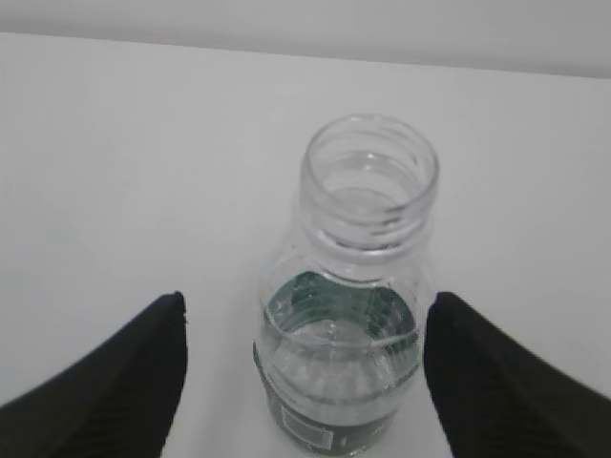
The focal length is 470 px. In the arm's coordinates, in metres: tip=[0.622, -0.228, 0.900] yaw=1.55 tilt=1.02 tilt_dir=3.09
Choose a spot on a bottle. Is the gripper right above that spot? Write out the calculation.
Bottle: at (323, 396)
Going straight down, the gripper lands at: (295, 362)
Error right in the picture ≈ 0.009 m
Error up in the picture ≈ -0.010 m
Picture right, in the arm's axes = (cos(yaw), sin(yaw)) = (cos(1.55), sin(1.55)) = (0.021, 1.000)
Picture up, in the arm's axes = (-sin(yaw), cos(yaw)) = (-1.000, 0.021)
Move = error right × picture right + error up × picture up = 0.009 × (0.021, 1.000) + (-0.010) × (-1.000, 0.021) = (0.010, 0.009) m
Target = tip + move = (0.622, -0.228) + (0.010, 0.009) = (0.632, -0.219) m
Length of the move = √(0.010² + 0.009²) = 0.013 m
Lined up (within 0.02 m)? 0.013 < 0.02, so yes
